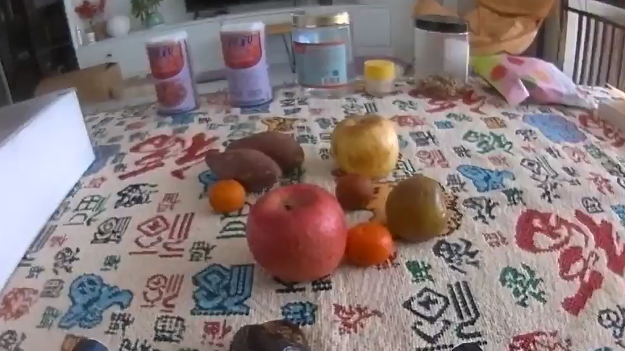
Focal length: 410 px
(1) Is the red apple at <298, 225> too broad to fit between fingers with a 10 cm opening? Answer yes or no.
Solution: no
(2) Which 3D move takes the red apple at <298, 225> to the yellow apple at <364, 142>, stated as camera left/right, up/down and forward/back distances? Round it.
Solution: 6 cm right, 7 cm up, 10 cm forward
